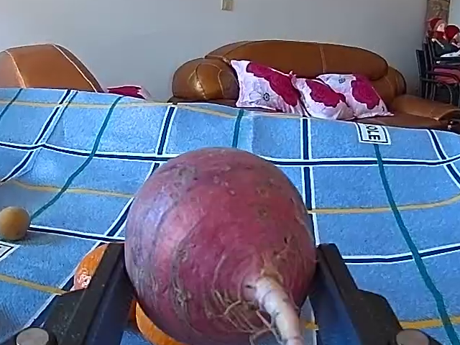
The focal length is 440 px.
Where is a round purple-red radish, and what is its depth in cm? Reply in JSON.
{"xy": [219, 236], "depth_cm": 9.2}
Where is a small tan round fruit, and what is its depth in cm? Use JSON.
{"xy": [11, 221], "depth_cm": 30.2}
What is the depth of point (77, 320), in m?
0.082
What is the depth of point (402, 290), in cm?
26.0
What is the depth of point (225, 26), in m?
3.079
